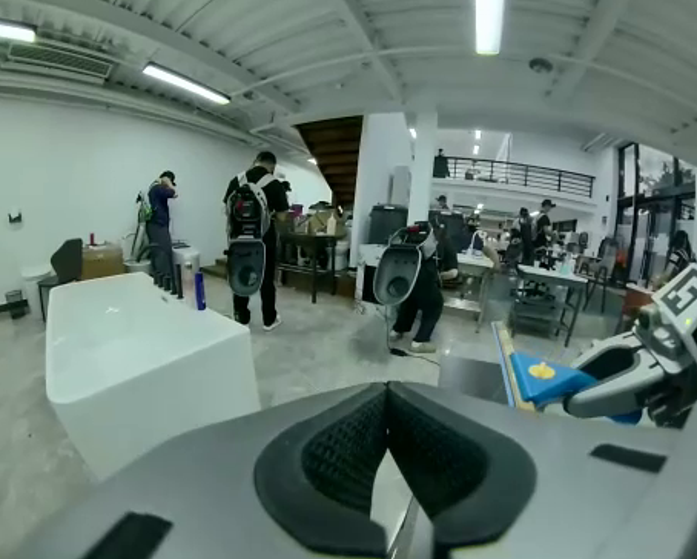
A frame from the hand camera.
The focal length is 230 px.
### Guess how far pixel x=455, y=89 is from the lens.
A) 2.08 m
B) 9.56 m
C) 20.48 m
D) 4.46 m
A) 2.08 m

### Of pixel x=266, y=157 and pixel x=191, y=142, which lies nearer to the camera?
A) pixel x=266, y=157
B) pixel x=191, y=142
A) pixel x=266, y=157

### If I'm looking through this camera, how far away is pixel x=278, y=344?
A) 1.87 m
B) 0.39 m
C) 0.86 m
A) 1.87 m

### Quick one: depth of pixel x=178, y=275?
A) 0.63 m
B) 1.14 m
B) 1.14 m

### How far does pixel x=258, y=168 lie from the point of view of this shot?
A) 0.81 m
B) 1.78 m
C) 1.20 m
B) 1.78 m

### If I'm looking through this camera, how far away is pixel x=235, y=229?
A) 1.75 m
B) 0.44 m
C) 0.88 m
A) 1.75 m

### How far apart, point to point, are pixel x=455, y=89 and pixel x=191, y=142?
A) 2.31 m
B) 3.90 m
B) 3.90 m

### how far pixel x=235, y=229 from pixel x=178, y=275
A) 1.08 m
B) 0.71 m
C) 0.46 m
D) 1.65 m
B) 0.71 m

